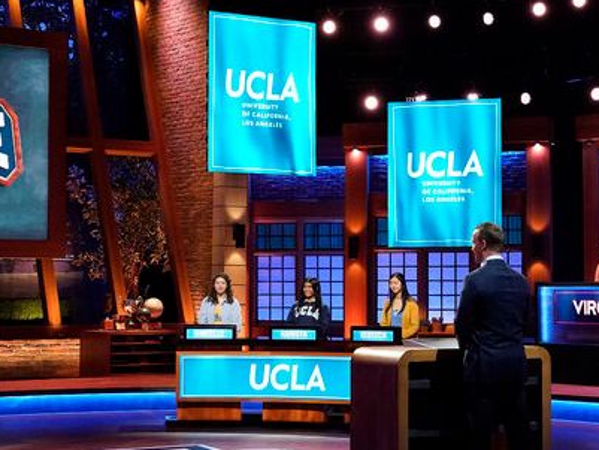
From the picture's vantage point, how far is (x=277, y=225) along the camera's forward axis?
722 inches

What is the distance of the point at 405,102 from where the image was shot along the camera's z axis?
15946 millimetres

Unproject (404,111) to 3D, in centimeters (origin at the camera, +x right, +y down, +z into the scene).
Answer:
(126, -137, 1592)

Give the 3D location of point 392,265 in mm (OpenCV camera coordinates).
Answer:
(1247, 541, 17788)

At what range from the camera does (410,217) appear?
15.8 metres

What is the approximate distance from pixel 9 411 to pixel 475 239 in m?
7.60

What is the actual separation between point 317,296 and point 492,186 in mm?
4163

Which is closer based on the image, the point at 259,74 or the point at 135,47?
the point at 259,74

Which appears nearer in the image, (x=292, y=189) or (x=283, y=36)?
(x=283, y=36)

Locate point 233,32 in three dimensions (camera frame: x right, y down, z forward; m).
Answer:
(-0.68, -2.01, 13.81)

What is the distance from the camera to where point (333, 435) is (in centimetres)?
1026

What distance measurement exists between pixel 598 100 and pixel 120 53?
5978 mm

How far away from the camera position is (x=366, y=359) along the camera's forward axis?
21.2 ft

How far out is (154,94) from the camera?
53.6 ft

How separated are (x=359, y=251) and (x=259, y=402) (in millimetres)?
5065

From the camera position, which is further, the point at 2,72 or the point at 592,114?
the point at 592,114

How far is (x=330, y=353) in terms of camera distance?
1089 centimetres

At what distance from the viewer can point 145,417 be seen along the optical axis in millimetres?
11934

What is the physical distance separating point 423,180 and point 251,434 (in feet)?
19.8

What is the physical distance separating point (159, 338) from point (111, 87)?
11.0ft

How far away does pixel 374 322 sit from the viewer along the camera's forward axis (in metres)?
17.3
